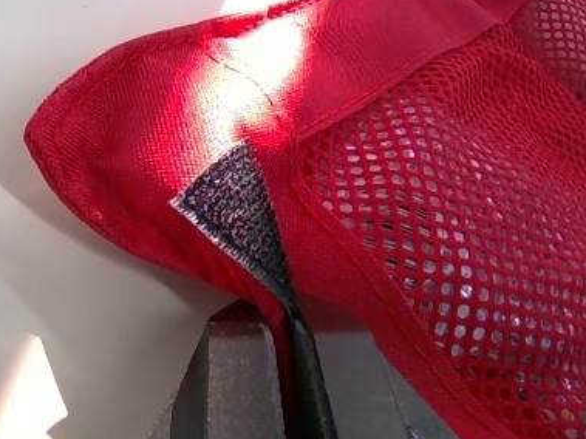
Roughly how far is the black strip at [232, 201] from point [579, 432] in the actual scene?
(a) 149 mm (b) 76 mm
b
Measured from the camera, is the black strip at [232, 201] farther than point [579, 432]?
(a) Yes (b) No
b
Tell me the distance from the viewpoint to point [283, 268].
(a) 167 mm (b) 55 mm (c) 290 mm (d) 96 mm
d
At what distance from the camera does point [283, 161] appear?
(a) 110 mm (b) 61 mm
a
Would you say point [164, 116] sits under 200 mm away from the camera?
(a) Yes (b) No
a
